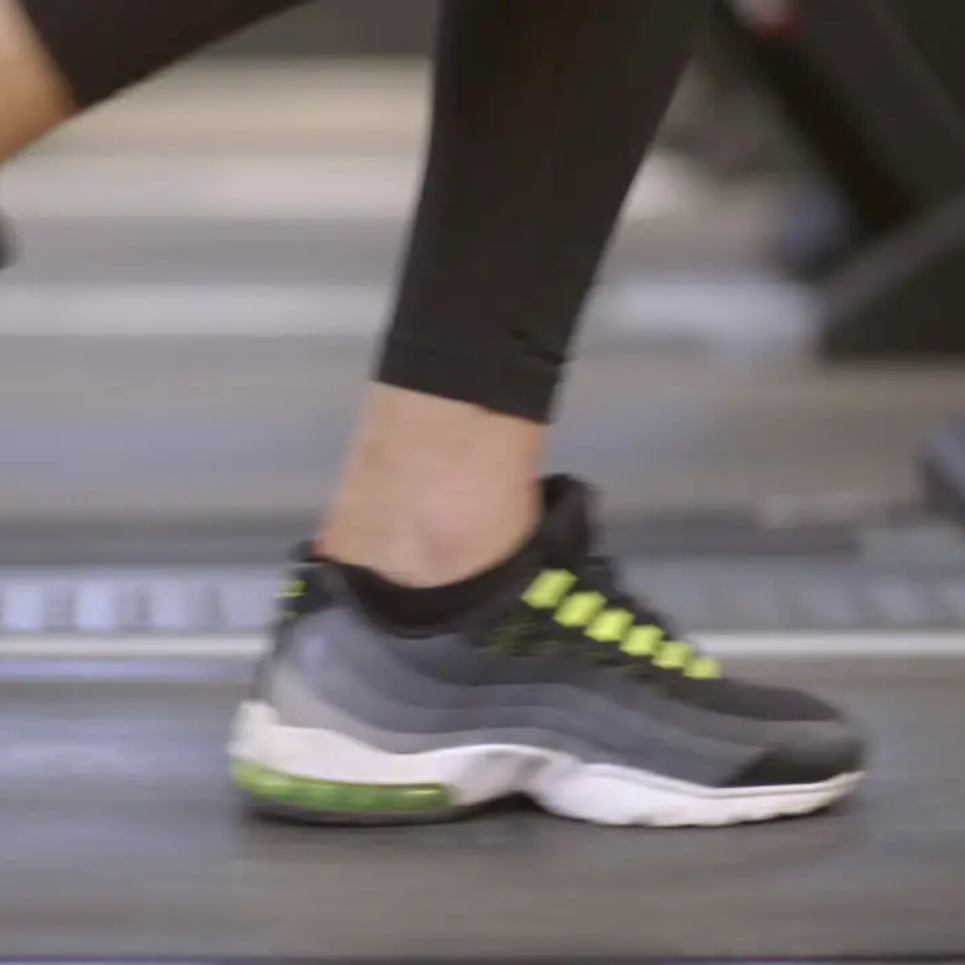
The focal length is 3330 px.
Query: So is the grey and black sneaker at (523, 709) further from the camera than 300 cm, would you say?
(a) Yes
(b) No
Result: b
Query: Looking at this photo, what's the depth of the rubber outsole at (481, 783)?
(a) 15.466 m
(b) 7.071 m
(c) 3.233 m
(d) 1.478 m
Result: d
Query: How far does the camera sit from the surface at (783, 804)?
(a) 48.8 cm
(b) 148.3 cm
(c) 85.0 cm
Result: b
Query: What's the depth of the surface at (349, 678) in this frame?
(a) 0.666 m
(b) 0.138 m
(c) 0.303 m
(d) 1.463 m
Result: d
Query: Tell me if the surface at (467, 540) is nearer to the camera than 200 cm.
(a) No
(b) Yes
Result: b
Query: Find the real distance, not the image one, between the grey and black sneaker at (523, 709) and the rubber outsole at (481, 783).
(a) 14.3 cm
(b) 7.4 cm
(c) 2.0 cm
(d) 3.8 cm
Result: d
